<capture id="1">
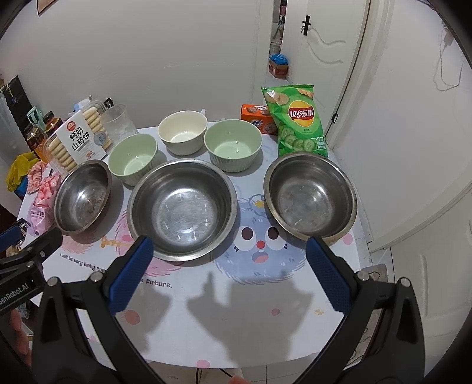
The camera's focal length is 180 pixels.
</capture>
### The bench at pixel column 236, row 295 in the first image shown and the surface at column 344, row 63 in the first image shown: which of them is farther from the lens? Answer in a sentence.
The farther one is the surface at column 344, row 63 in the first image shown.

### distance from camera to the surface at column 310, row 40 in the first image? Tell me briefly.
1.073 m, roughly.

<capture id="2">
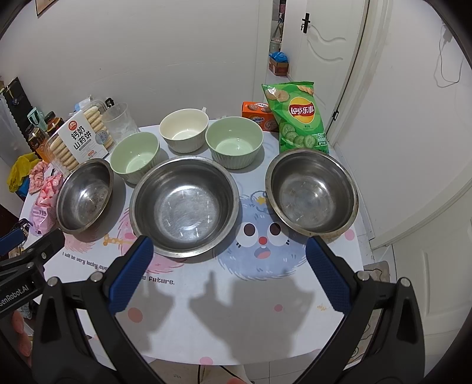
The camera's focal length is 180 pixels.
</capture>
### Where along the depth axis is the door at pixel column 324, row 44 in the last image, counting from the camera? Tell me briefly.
Depth: 0.947 m.

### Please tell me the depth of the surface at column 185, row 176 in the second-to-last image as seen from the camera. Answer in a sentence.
I'd say 0.332 m.

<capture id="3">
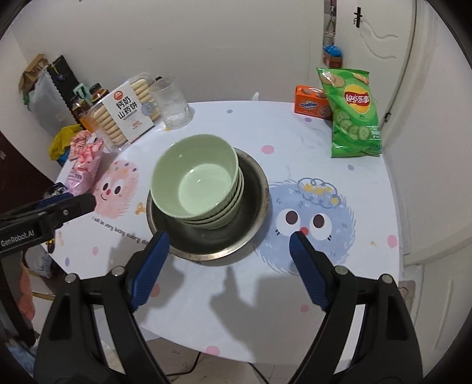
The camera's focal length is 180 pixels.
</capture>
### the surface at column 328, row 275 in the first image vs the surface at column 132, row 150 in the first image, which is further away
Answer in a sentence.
The surface at column 132, row 150 in the first image lies farther out.

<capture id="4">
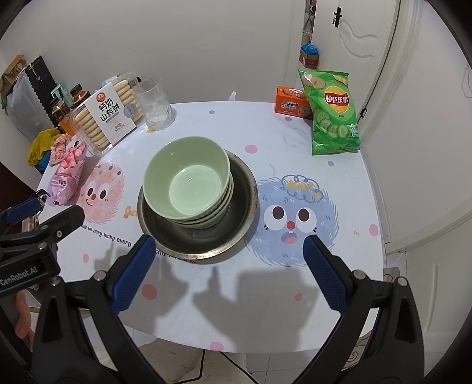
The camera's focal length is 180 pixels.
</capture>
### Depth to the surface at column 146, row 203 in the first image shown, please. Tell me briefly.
Estimated at 0.301 m.

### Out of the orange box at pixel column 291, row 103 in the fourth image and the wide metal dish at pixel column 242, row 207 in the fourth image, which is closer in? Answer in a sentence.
Pretty sure it's the wide metal dish.

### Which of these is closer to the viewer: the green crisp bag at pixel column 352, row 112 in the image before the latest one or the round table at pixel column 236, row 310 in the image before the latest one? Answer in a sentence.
The round table is nearer the lens.

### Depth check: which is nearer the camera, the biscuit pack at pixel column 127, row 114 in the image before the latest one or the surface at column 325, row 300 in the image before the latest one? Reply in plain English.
Looks like the surface at column 325, row 300 in the image before the latest one.

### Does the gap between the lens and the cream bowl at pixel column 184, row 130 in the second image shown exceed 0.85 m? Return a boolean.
False

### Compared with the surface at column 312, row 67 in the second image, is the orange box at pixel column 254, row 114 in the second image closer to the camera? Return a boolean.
True

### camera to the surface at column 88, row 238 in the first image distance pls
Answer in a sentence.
The depth is 0.282 m.

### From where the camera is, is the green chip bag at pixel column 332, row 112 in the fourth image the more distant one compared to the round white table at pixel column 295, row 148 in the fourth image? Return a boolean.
False

